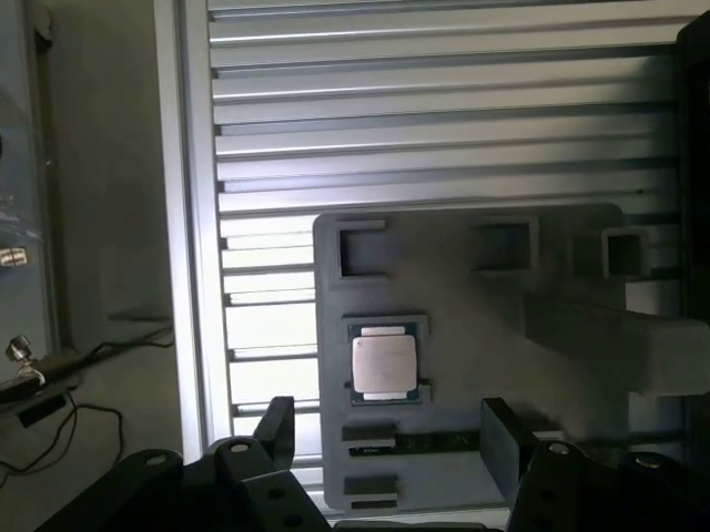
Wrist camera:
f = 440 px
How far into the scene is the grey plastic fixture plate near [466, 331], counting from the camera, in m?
About 0.297 metres.

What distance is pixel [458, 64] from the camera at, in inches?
About 11.8 inches.

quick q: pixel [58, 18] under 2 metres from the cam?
Yes.

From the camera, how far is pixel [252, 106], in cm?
About 30.0 centimetres.

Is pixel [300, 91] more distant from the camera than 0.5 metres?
No.

